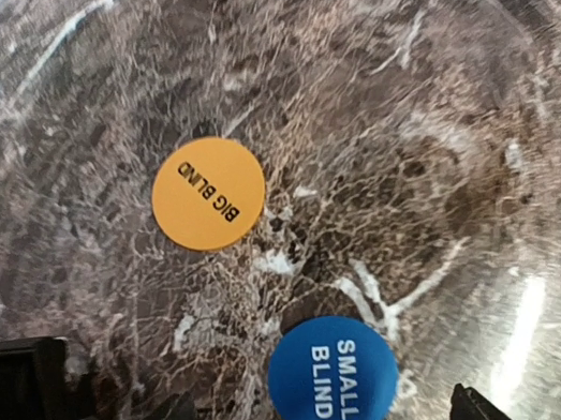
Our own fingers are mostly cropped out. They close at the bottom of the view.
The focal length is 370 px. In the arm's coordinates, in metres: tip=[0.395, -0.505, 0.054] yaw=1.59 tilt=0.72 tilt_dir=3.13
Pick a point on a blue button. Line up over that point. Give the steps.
Blue button: pixel (331, 366)
Spot straight below the gripper: (320, 393)
Offset right in the picture: about 0.005 m
Offset up in the picture: about 0.010 m
Picture right, in the arm's axes = (cos(yaw), sin(yaw)) = (cos(1.59), sin(1.59)) = (-0.019, 1.000)
Picture up, in the arm's axes = (-sin(yaw), cos(yaw)) = (-1.000, -0.019)
Move = offset right * picture right + offset up * picture up = 0.005 * (-0.019, 1.000) + 0.010 * (-1.000, -0.019) = (-0.010, 0.005) m
Goal = tip + move = (0.395, -0.505) + (-0.010, 0.005) = (0.385, -0.500) m
Length of the move = sqrt((-0.010)^2 + 0.005^2) = 0.011 m
Already lined up (within 0.02 m)? 0.011 < 0.02, so yes
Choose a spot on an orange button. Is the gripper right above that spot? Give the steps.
Orange button: pixel (208, 191)
Spot straight below the gripper: (320, 393)
Offset right in the picture: about -0.044 m
Offset up in the picture: about 0.079 m
Picture right, in the arm's axes = (cos(yaw), sin(yaw)) = (cos(1.59), sin(1.59)) = (-0.019, 1.000)
Picture up, in the arm's axes = (-sin(yaw), cos(yaw)) = (-1.000, -0.019)
Move = offset right * picture right + offset up * picture up = -0.044 * (-0.019, 1.000) + 0.079 * (-1.000, -0.019) = (-0.078, -0.046) m
Goal = tip + move = (0.395, -0.505) + (-0.078, -0.046) = (0.317, -0.551) m
Length of the move = sqrt((-0.078)^2 + (-0.046)^2) = 0.091 m
Lined up (within 0.02 m)? 0.091 >= 0.02, so no
